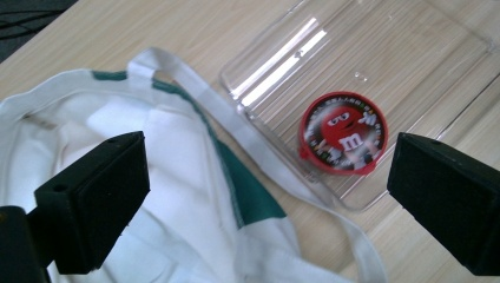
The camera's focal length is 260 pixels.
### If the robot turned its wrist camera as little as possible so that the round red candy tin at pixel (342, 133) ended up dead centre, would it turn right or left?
Right.

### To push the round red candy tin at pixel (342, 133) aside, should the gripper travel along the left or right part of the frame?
Right.

